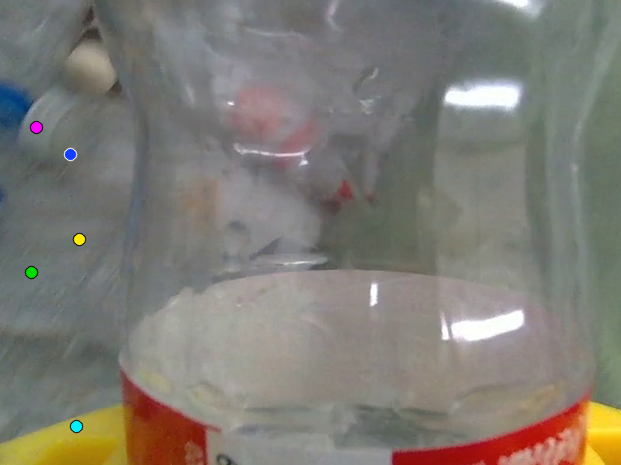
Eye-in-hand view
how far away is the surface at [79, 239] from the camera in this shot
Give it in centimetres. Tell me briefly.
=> Maybe 30 cm.
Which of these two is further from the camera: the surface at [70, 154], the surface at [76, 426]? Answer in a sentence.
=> The surface at [70, 154] is further away.
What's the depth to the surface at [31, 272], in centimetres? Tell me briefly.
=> About 28 cm from the camera.
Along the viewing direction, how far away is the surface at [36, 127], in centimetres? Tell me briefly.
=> About 29 cm from the camera.
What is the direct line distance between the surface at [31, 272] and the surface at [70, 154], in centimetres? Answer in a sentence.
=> It's about 9 cm.
